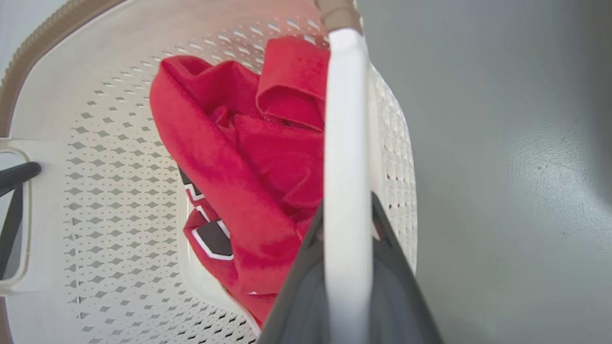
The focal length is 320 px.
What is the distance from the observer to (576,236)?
27.9 cm

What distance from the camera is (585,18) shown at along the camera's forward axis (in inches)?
10.56

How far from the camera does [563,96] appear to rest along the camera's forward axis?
280mm

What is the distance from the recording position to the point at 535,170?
0.294 metres

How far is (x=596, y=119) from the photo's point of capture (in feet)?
0.887

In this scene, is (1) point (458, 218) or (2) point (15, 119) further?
(1) point (458, 218)

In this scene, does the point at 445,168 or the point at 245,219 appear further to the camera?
the point at 445,168

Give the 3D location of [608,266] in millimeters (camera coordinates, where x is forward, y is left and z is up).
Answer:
(272, -297, -93)

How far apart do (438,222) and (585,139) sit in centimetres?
16.3

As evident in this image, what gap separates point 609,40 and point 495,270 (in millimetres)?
250

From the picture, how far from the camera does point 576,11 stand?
27.0cm

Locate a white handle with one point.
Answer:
(345, 104)

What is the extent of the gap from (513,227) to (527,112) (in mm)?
119

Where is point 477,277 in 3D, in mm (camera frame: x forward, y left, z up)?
(321, -185, -114)

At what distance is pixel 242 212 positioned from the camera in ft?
0.517

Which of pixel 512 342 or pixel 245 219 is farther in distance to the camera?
pixel 512 342

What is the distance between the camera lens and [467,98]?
319 millimetres

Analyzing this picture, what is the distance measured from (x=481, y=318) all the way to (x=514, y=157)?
0.587ft
